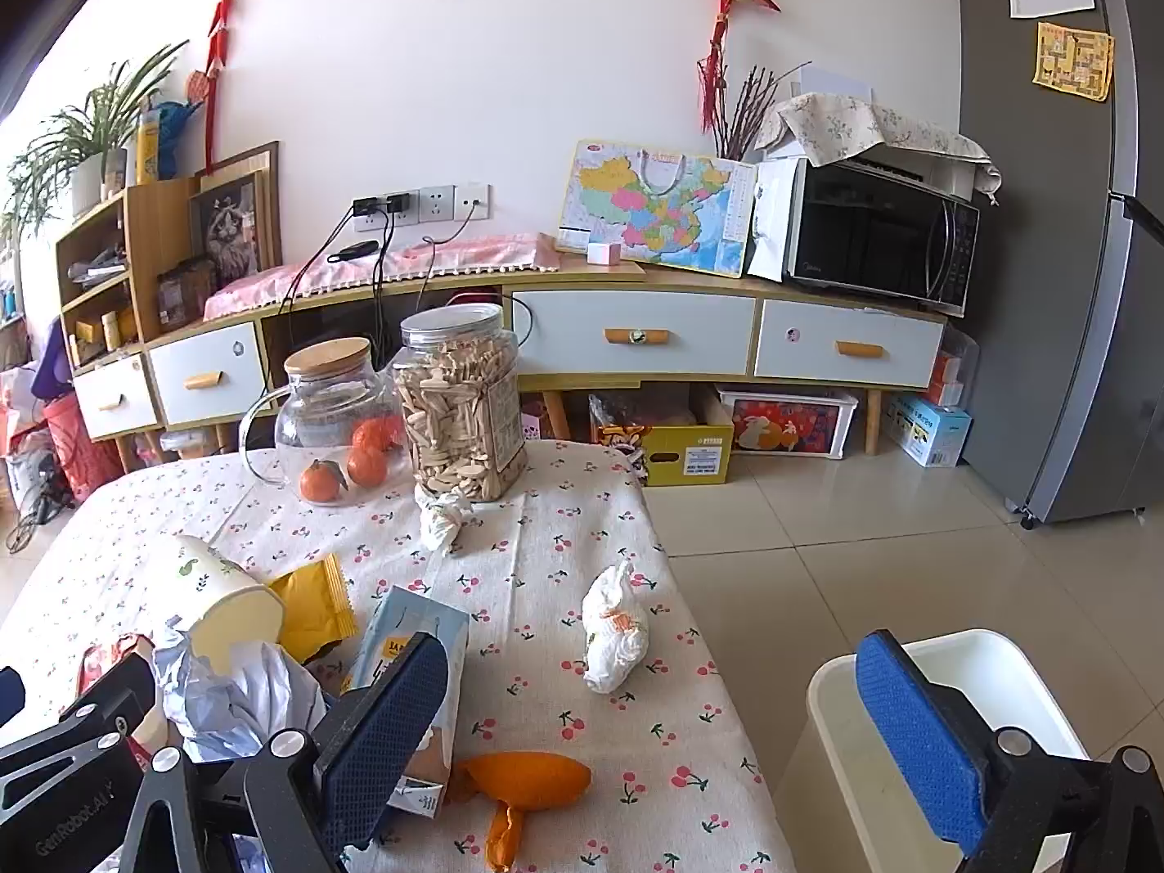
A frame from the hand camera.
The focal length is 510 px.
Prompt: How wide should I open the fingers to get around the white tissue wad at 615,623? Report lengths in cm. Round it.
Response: 4

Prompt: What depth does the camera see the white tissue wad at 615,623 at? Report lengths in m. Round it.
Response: 0.28

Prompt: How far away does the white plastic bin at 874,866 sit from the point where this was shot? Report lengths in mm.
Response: 213

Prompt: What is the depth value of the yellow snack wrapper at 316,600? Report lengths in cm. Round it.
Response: 23

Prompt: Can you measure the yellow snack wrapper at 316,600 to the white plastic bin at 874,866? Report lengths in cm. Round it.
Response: 35

